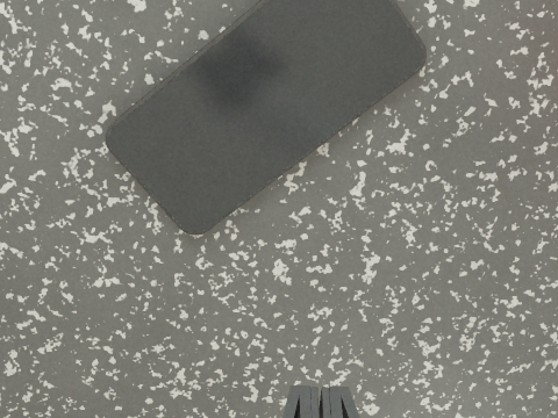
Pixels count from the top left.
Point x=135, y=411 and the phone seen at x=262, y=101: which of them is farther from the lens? Point x=135, y=411.
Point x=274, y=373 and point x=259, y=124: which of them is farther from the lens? Point x=274, y=373.
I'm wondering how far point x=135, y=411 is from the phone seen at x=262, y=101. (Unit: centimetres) Approx. 19.3 centimetres.
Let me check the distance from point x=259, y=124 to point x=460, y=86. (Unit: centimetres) Approx. 9.9 centimetres.
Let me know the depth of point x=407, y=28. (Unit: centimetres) Approx. 32.2 centimetres.
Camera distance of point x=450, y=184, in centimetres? Approx. 35.9 centimetres.
